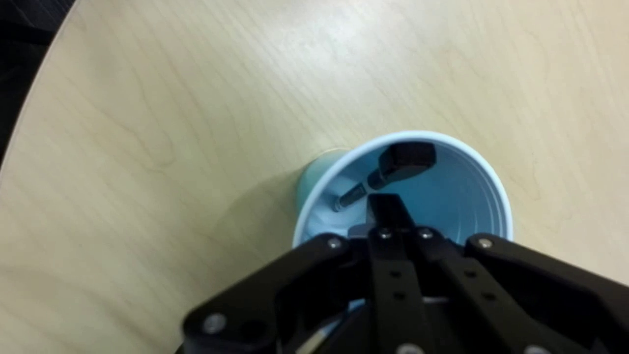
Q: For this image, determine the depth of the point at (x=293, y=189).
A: 25.2 cm
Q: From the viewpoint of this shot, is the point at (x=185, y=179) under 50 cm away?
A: yes
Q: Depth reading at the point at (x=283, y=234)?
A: 25.4 cm
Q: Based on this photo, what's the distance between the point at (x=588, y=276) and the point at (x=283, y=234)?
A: 18.2 cm
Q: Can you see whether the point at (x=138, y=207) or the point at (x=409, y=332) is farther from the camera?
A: the point at (x=138, y=207)
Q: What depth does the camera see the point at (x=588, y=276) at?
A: 10.4 cm
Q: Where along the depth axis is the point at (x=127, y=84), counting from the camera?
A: 22.0 cm
